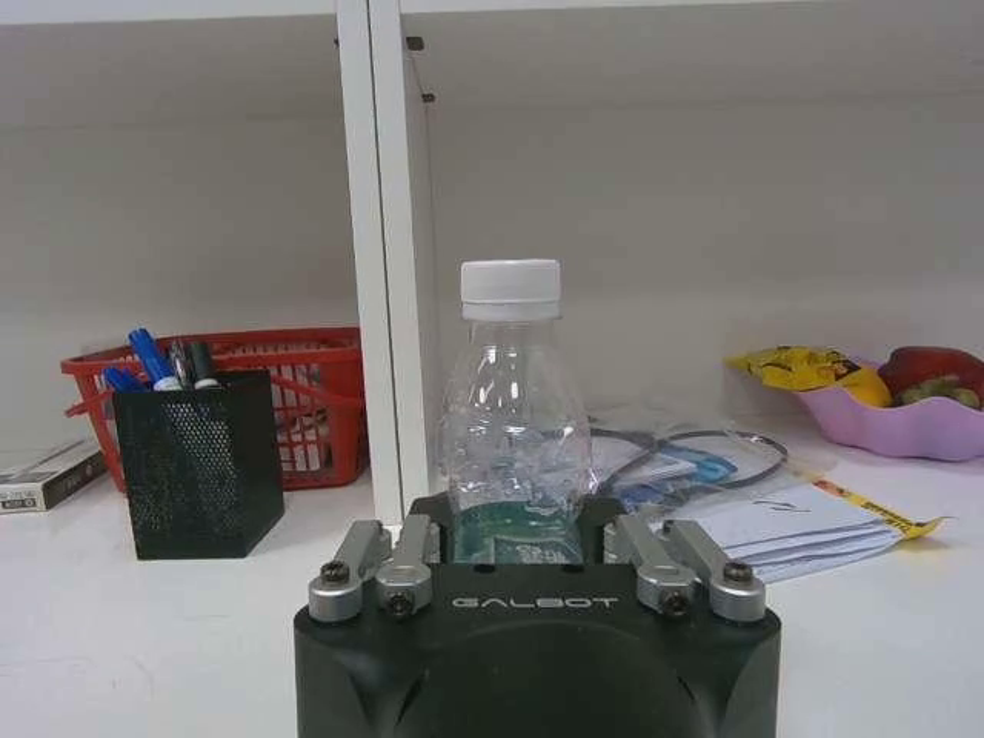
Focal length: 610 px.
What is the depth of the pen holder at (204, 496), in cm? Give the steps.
True size ≈ 10.8 cm
Edges: (190, 388), (213, 559)
Size in pixels = sqrt((213 - 190)^2 + (559 - 388)^2) = 173 px
Distance from the camera = focal length * true size / size in pixels = 610 * 10.8 / 173 = 38.1 cm
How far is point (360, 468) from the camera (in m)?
0.507
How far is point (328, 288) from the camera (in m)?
0.606
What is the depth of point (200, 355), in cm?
41.0
